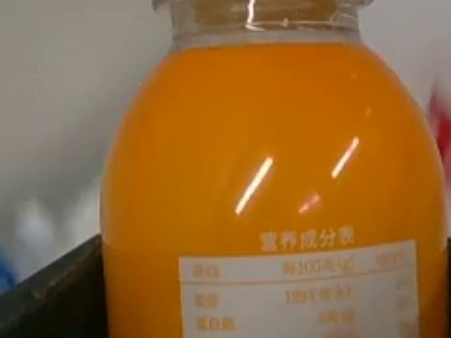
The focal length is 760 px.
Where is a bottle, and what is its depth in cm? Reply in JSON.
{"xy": [269, 256], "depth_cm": 10.7}
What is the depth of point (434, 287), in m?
0.12
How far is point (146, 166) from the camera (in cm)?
11.5
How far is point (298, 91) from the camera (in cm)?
11.5
